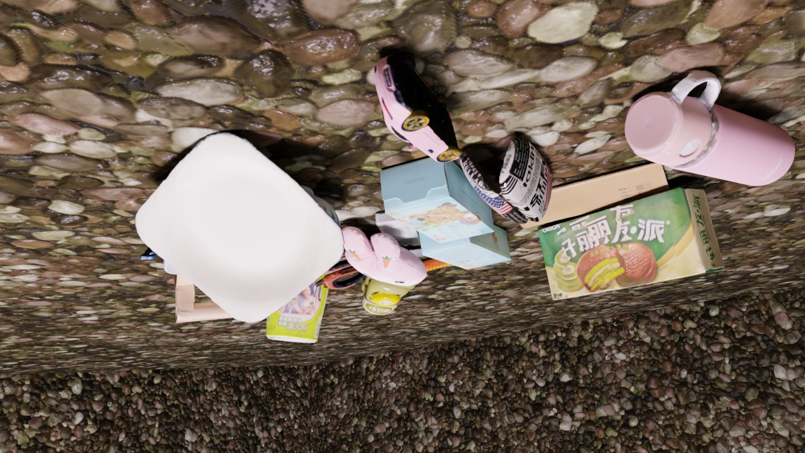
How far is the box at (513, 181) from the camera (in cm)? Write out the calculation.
Edge pixels: (461, 168), (549, 168)
Physical span ≈ 9.6 cm
Span in the image = 549 - 461 = 88 px
Focal length ≈ 580 px
Depth = focal length × physical span / span in the image = 580 × 9.6 / 88 = 63.3 cm
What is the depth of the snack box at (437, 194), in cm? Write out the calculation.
Edge pixels: (384, 205), (489, 206)
Physical span ≈ 12.0 cm
Span in the image = √((489 - 384)² + (206 - 205)²) = 105 px
Depth = focal length × physical span / span in the image = 580 × 12.0 / 105 = 66.3 cm
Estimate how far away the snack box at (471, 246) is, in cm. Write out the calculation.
Edge pixels: (422, 253), (508, 244)
Physical span ≈ 12.7 cm
Span in the image = √((508 - 422)² + (253 - 244)²) = 86 px
Depth = focal length × physical span / span in the image = 580 × 12.7 / 86 = 85.7 cm
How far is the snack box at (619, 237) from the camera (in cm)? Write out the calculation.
Edge pixels: (544, 264), (712, 224)
Physical span ≈ 24.6 cm
Span in the image = √((712 - 544)² + (264 - 224)²) = 173 px
Depth = focal length × physical span / span in the image = 580 × 24.6 / 173 = 82.5 cm
